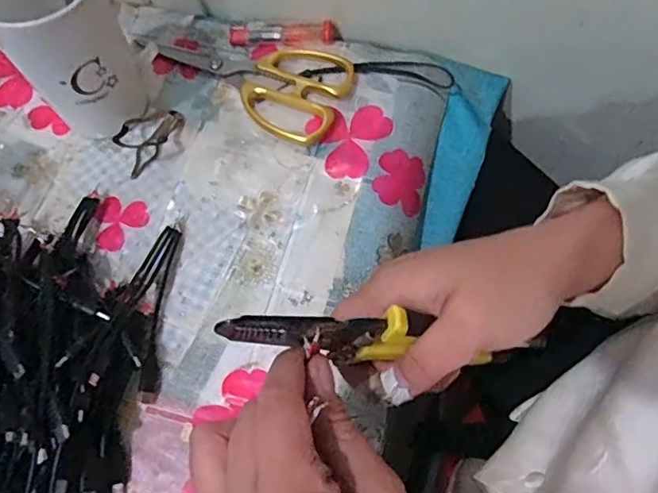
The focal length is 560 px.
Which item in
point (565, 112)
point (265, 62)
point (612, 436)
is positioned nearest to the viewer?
point (612, 436)

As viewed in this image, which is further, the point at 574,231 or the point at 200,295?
the point at 200,295

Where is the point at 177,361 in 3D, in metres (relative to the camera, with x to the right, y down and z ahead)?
(-0.097, 0.074, 0.357)

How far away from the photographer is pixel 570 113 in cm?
48.5

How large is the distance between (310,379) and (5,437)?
0.169 m

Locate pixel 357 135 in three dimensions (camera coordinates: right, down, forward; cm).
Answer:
(2.1, -8.3, 41.7)

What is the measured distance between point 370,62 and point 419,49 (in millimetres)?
48

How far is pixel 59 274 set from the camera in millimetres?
349

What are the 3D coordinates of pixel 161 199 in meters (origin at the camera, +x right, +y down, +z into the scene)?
(-0.121, -0.034, 0.403)

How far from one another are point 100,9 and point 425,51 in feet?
0.814

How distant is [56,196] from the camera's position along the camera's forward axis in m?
0.405

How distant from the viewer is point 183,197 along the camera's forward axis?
0.403 meters

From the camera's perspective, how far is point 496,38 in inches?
17.03

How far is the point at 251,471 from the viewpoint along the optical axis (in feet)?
0.681

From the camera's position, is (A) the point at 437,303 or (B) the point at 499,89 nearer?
(A) the point at 437,303

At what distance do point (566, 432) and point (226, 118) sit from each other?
31.3cm

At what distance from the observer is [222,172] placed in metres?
0.410

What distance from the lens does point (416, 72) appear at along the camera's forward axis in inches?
17.15

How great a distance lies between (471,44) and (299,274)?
233 mm

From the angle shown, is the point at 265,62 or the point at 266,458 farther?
the point at 265,62

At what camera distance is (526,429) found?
1.022 feet

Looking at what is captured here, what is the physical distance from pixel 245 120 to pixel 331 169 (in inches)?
3.10

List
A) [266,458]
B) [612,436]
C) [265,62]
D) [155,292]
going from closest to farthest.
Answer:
[266,458] < [612,436] < [155,292] < [265,62]
